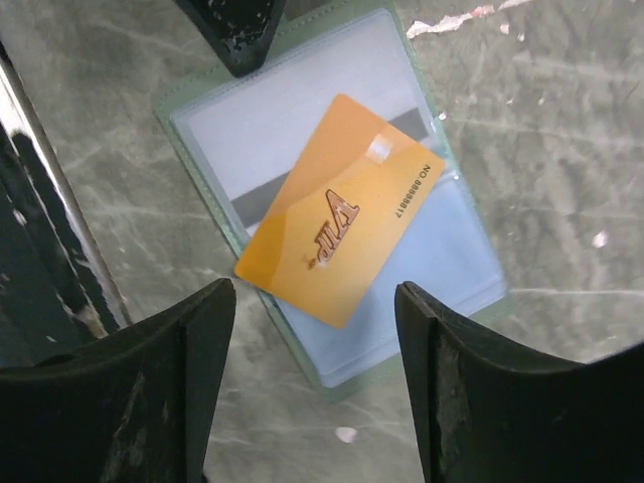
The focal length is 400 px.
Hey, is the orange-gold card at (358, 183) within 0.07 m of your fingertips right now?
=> yes
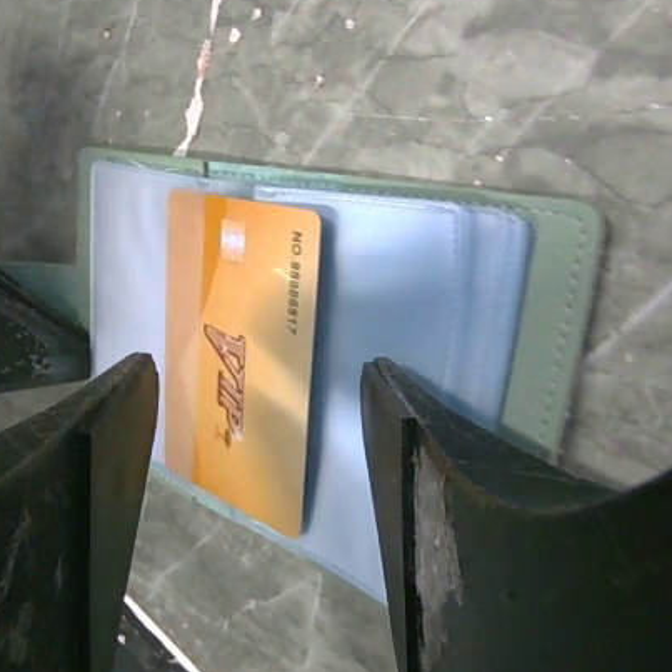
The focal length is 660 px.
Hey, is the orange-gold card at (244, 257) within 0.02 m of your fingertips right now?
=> no
